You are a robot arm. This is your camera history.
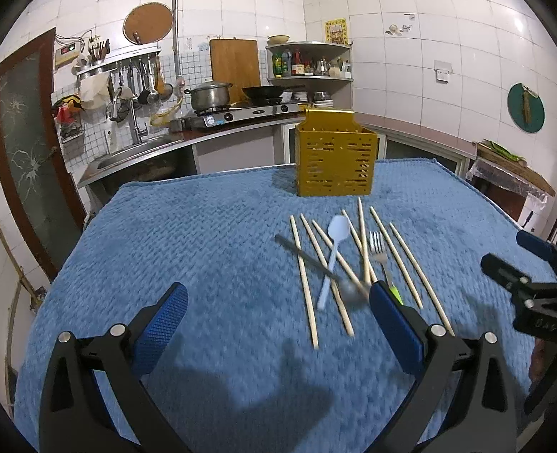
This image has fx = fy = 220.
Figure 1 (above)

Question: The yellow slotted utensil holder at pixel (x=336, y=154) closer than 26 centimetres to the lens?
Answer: nope

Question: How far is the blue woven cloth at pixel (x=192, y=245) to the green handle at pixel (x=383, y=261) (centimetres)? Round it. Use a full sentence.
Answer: The blue woven cloth at pixel (x=192, y=245) and the green handle at pixel (x=383, y=261) sit about 27 centimetres from each other.

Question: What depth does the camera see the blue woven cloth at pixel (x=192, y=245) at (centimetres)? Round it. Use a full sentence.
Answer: From the lens, the blue woven cloth at pixel (x=192, y=245) is about 31 centimetres away.

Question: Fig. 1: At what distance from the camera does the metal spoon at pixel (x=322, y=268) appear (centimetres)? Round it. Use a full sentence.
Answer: The camera is separated from the metal spoon at pixel (x=322, y=268) by 26 centimetres.

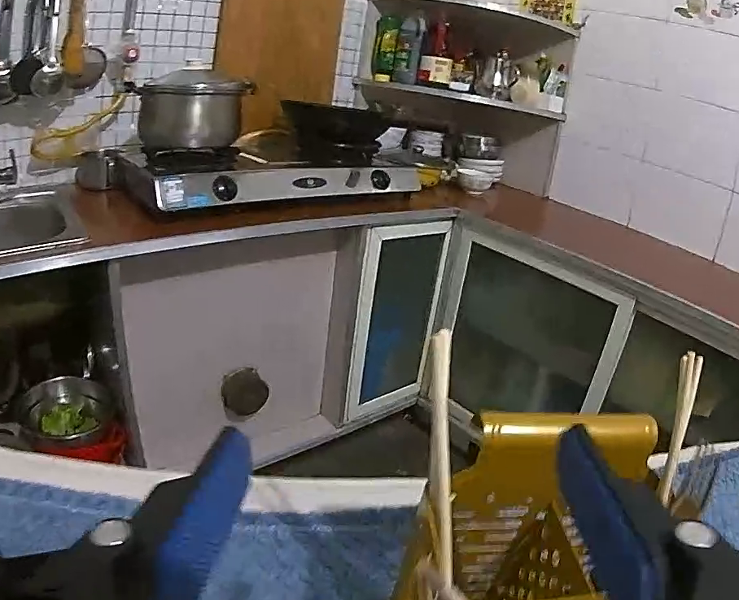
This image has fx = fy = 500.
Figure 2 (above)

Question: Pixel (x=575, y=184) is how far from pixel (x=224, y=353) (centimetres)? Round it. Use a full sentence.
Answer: Measured point to point, pixel (x=224, y=353) and pixel (x=575, y=184) are 129 centimetres apart.

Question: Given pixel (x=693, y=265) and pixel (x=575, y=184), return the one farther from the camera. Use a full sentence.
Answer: When pixel (x=693, y=265) and pixel (x=575, y=184) are compared by camera distance, the farther is pixel (x=575, y=184).

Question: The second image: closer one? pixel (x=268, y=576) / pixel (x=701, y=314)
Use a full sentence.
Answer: Of pixel (x=268, y=576) and pixel (x=701, y=314), nearest the camera position is pixel (x=268, y=576).

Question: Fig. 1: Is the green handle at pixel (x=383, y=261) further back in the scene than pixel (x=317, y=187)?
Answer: nope

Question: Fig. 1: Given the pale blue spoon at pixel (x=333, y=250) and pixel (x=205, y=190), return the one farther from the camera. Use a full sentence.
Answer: Of the two, the pale blue spoon at pixel (x=333, y=250) and pixel (x=205, y=190), the farther is pixel (x=205, y=190).

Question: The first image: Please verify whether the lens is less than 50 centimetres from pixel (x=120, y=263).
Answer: yep

